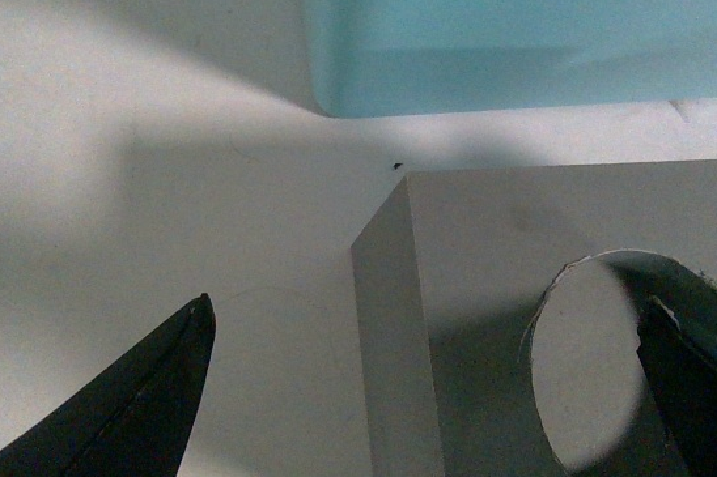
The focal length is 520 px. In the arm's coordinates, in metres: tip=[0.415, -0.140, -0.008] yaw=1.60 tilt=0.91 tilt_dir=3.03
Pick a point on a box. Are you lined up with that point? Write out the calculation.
Box: at (457, 260)
Going straight down, the gripper lands at: (414, 303)
Offset right in the image ~ 0.006 m
Offset up in the image ~ 0.007 m
Image right, in the arm's axes = (cos(yaw), sin(yaw)) = (cos(1.60), sin(1.60)) = (-0.029, 1.000)
Image up, in the arm's axes = (-sin(yaw), cos(yaw)) = (-1.000, -0.029)
Move = offset right * image right + offset up * image up = 0.006 * (-0.029, 1.000) + 0.007 * (-1.000, -0.029) = (-0.007, 0.006) m
Goal = tip + move = (0.415, -0.140) + (-0.007, 0.006) = (0.408, -0.134) m
Length of the move = sqrt((-0.007)**2 + 0.006**2) = 0.009 m
Lined up (within 0.02 m)? 0.009 < 0.02, so yes
